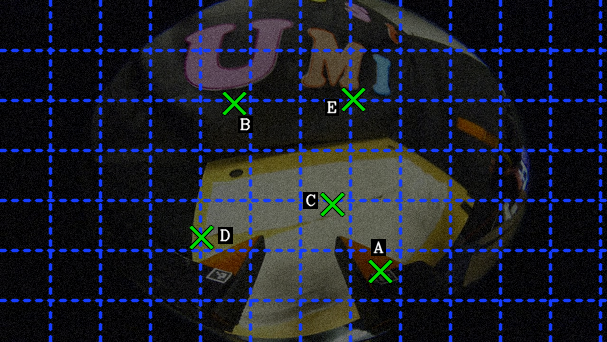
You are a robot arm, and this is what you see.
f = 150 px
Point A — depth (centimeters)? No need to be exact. 7
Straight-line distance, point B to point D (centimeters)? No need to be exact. 48
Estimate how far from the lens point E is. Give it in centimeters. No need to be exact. 58
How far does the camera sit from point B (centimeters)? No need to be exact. 43
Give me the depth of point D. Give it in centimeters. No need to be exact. 30
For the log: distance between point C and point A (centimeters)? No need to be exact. 35
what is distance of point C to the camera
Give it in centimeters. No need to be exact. 42
